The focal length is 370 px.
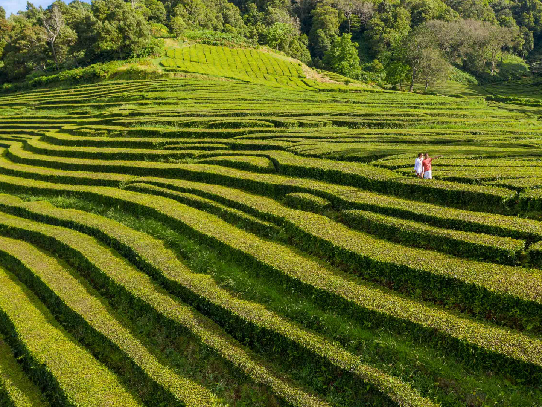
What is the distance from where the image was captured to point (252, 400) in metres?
7.62

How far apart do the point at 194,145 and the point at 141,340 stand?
14.7 metres

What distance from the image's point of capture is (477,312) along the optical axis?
26.4 ft

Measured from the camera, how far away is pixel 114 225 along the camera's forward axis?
1505 centimetres

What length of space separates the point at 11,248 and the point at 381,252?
13.8m

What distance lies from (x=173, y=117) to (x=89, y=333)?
71.3 feet

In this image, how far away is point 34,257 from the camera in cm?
1384

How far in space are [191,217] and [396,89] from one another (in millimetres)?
54802

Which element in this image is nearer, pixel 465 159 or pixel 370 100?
pixel 465 159

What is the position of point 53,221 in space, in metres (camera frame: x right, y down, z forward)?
(-9.57, 0.79, 16.46)

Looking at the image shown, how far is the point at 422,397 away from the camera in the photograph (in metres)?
6.79

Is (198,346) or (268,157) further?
(268,157)

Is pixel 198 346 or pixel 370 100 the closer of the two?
pixel 198 346

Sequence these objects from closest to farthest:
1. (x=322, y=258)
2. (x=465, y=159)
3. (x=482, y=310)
(x=482, y=310) → (x=322, y=258) → (x=465, y=159)

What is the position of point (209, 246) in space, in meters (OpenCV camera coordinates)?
(-2.07, 1.45, 12.54)

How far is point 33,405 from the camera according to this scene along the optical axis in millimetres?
8622

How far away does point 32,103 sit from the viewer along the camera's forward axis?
44.4 meters

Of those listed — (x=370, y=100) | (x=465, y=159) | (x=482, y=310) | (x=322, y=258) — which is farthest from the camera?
(x=370, y=100)

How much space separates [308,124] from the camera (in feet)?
82.7

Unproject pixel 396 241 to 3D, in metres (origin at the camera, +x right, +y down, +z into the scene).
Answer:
(3.74, 1.14, 10.90)

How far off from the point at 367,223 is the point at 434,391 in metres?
5.60

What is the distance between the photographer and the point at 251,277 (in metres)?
10.8

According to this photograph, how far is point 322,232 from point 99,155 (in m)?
17.6
